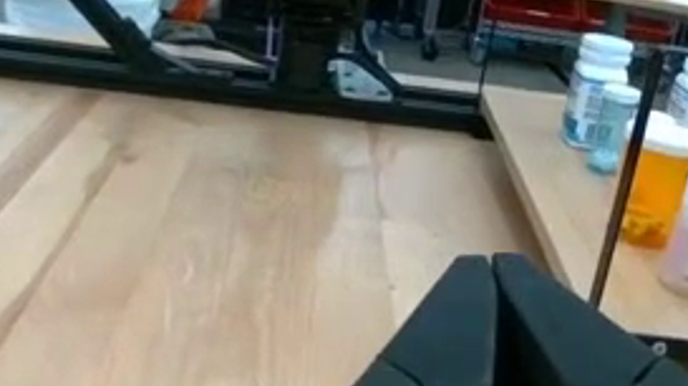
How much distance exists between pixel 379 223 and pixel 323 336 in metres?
0.15

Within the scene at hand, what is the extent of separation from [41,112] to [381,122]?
0.29 meters

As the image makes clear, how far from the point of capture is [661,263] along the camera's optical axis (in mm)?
448

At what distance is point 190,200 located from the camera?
55.9cm

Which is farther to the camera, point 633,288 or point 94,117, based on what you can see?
point 94,117

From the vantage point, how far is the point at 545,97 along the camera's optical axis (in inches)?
29.38

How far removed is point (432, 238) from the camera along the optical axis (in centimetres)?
55.1

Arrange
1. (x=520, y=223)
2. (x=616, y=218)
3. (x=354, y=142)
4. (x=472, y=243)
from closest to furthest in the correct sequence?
(x=616, y=218), (x=472, y=243), (x=520, y=223), (x=354, y=142)

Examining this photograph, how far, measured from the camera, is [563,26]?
4385mm

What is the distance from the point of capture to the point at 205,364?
1.296ft

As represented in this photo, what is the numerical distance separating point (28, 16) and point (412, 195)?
210.8cm

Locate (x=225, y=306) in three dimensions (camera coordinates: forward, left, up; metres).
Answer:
(0.443, 0.062, -0.060)

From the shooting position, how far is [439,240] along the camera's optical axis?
0.55 metres

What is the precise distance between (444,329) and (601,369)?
1.6cm

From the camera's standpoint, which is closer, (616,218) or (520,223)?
(616,218)

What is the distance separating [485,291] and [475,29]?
4.66 m

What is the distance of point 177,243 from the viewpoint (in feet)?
1.64

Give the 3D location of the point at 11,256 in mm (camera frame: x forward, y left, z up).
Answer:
(463, 181, -34)

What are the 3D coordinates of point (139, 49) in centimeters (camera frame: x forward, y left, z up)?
(72.9, 17.8, 12.7)

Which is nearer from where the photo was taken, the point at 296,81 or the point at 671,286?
the point at 671,286

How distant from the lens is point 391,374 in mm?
72

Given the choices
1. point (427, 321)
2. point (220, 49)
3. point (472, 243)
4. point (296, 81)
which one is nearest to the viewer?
point (427, 321)

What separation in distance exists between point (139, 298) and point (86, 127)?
25.8 centimetres
